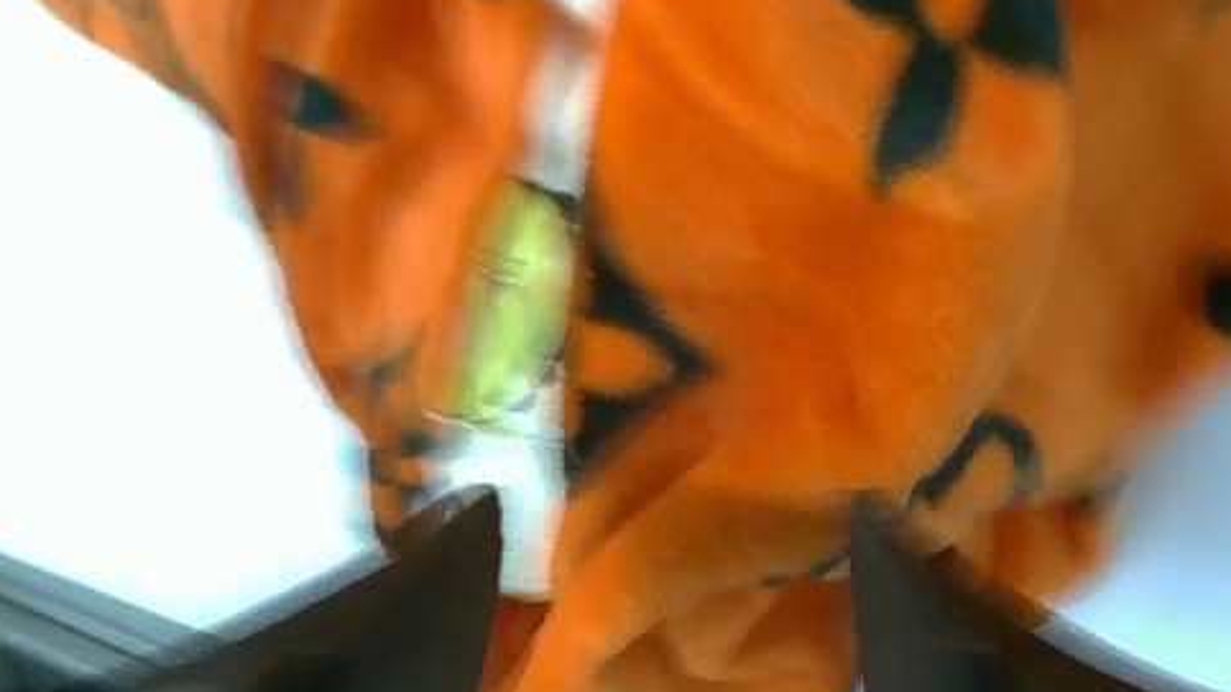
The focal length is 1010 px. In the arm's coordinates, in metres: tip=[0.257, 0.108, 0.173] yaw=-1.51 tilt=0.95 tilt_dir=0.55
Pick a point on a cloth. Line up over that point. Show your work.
Cloth: pixel (1030, 100)
Where the gripper would land: (770, 482)
Offset right in the picture ≈ 0.043 m
Offset up in the picture ≈ 0.061 m
Picture right, in the arm's axes = (cos(yaw), sin(yaw)) = (cos(-1.51), sin(-1.51)) = (0.061, -0.998)
Picture up, in the arm's axes = (-sin(yaw), cos(yaw)) = (0.998, 0.061)
Move = offset right · picture right + offset up · picture up = 0.043 · (0.061, -0.998) + 0.061 · (0.998, 0.061) = (0.064, -0.039) m
Target = tip + move = (0.257, 0.108) + (0.064, -0.039) = (0.321, 0.069) m
Length of the move = √(0.064² + (-0.039)²) = 0.075 m
Lined up already (within 0.02 m)? 0.075 ≥ 0.02, so no
